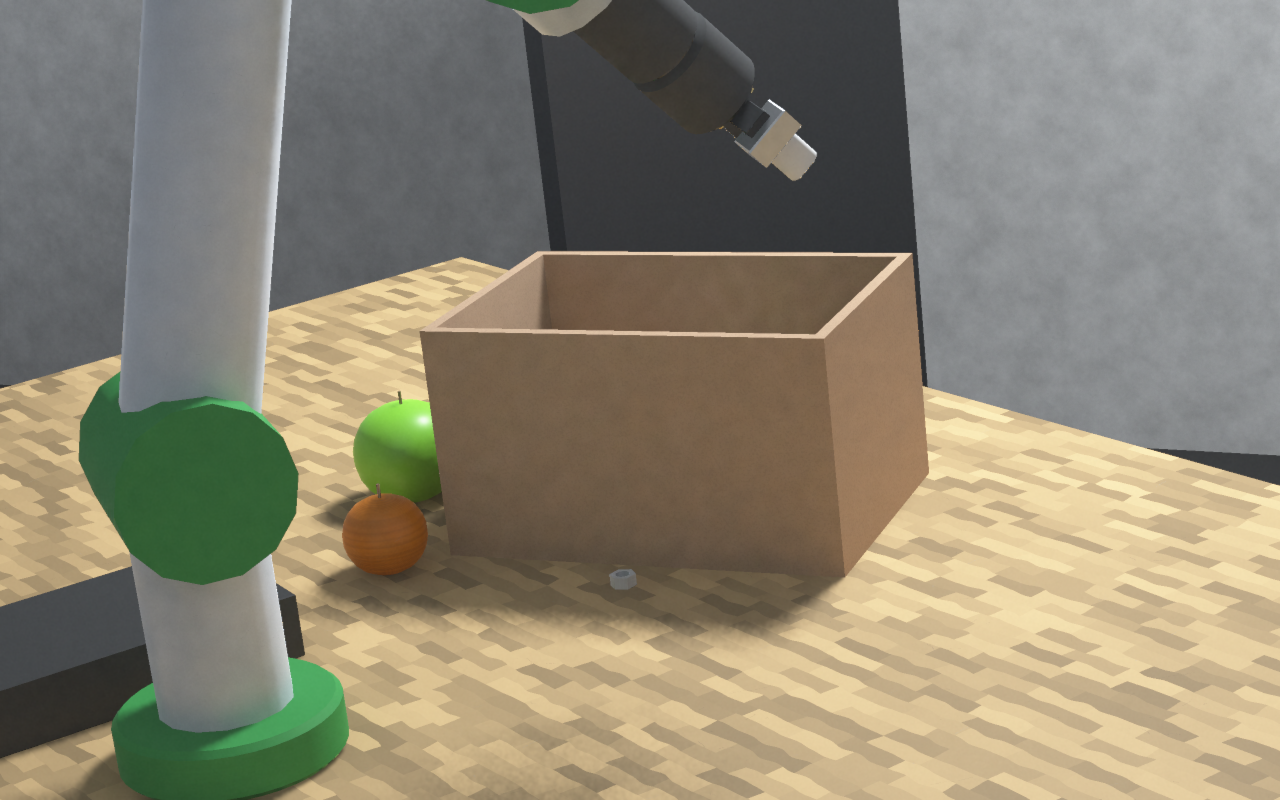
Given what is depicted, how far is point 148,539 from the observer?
58.67 inches

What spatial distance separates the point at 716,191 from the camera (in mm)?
3099

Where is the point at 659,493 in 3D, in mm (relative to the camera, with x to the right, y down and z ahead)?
(13, 65, 1804)

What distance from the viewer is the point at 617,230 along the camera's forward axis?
3023 mm

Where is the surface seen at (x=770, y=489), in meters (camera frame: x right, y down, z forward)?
(0.088, 0.061, 1.769)

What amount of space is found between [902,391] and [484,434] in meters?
0.30

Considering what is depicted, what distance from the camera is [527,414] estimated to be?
1823 millimetres

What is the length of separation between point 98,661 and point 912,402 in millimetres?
615

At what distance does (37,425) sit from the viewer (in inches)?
90.25

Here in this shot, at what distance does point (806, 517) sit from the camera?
5.793 ft

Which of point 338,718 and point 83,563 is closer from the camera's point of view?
point 338,718

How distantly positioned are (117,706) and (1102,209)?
269.3 cm

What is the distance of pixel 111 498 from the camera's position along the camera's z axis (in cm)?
148.6

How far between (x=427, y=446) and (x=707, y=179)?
118.7 cm

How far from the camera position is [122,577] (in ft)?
5.87

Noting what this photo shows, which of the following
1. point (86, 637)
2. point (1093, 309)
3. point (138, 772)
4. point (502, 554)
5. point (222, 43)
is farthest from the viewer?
point (1093, 309)

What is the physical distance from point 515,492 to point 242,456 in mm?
379

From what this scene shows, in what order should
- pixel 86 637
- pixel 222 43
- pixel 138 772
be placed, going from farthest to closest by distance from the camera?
pixel 86 637, pixel 138 772, pixel 222 43

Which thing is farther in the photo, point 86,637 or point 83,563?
point 83,563

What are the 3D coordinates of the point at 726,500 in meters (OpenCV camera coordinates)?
(0.059, 0.069, 1.785)

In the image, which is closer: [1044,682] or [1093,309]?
[1044,682]

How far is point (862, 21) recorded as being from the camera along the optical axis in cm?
318.2

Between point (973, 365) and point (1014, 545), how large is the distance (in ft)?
8.26
